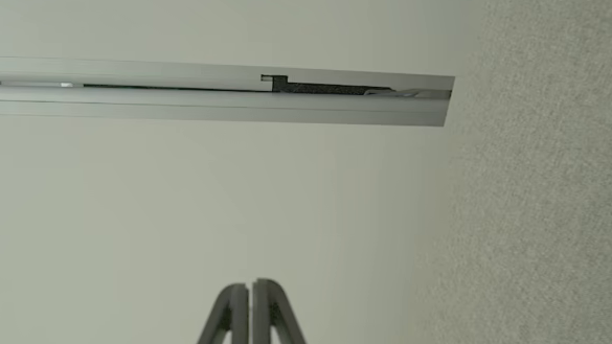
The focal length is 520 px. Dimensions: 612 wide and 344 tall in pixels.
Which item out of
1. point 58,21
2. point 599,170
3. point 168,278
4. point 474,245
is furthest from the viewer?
point 168,278

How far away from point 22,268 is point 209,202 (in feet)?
1.002

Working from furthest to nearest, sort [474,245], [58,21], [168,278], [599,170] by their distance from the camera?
[168,278], [58,21], [474,245], [599,170]

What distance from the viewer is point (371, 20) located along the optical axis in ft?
2.222

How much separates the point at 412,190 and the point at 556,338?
20.57 inches

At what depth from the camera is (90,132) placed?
66.8cm

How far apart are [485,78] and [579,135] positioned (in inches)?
4.23

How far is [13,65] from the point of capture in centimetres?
62.8

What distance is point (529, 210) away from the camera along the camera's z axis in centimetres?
25.6

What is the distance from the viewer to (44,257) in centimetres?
72.4

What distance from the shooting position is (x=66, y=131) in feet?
2.187

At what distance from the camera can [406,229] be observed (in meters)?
0.757

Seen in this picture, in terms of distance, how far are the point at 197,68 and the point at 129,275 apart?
32.2cm

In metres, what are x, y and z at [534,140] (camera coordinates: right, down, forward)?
(0.107, -0.014, 0.263)

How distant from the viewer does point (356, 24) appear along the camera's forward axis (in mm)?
677

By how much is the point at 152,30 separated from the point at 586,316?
0.585 meters

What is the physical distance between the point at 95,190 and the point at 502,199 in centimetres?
57.7

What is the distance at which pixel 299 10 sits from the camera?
666mm

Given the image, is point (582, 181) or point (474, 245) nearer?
point (582, 181)

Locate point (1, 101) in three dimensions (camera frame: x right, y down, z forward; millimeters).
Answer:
(-387, -92, 634)

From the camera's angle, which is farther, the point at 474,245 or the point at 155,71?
the point at 155,71

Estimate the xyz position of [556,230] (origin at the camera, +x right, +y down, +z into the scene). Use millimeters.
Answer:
(107, 26, 234)

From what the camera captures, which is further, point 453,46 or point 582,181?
point 453,46
